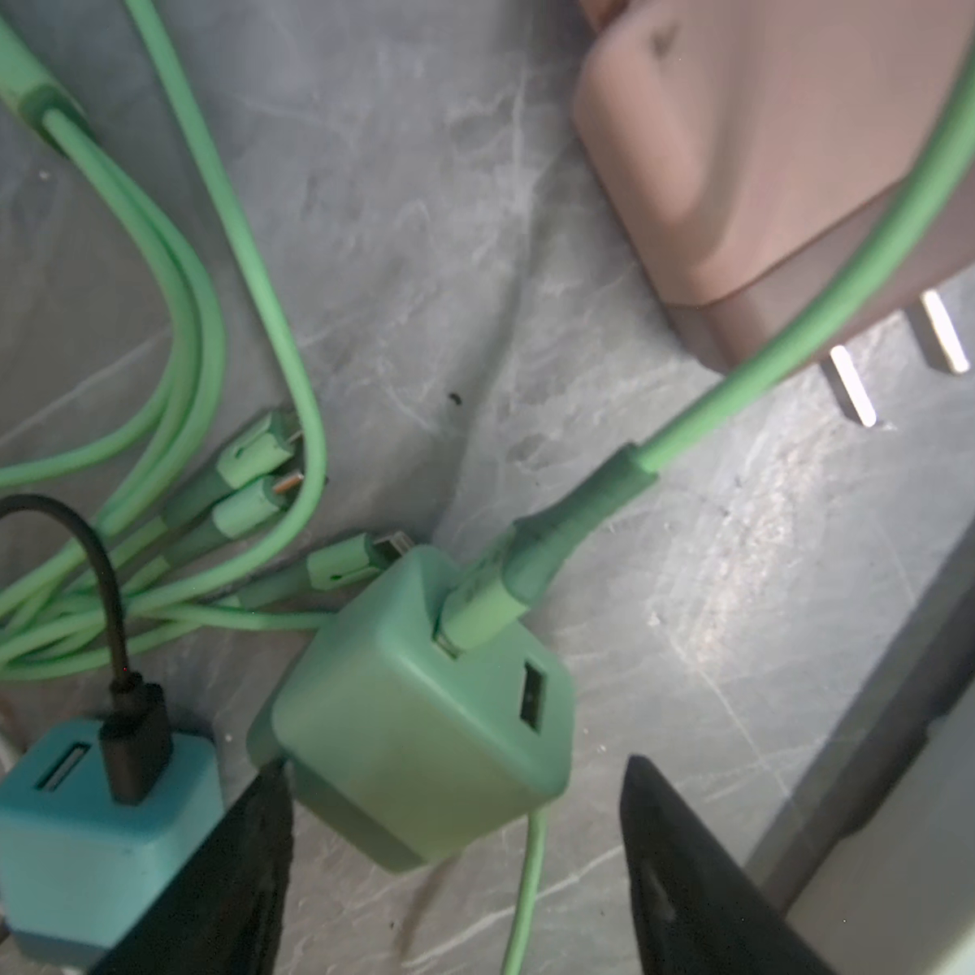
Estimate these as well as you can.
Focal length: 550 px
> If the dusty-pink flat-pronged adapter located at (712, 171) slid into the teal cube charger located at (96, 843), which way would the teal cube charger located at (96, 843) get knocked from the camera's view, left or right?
Left.
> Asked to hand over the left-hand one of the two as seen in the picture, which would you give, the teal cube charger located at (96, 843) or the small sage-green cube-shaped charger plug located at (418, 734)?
The teal cube charger.
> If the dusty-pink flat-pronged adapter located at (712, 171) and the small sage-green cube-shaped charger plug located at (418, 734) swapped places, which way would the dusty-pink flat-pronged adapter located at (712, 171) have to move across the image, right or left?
Left.
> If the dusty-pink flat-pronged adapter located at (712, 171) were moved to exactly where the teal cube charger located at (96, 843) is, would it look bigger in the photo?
No.
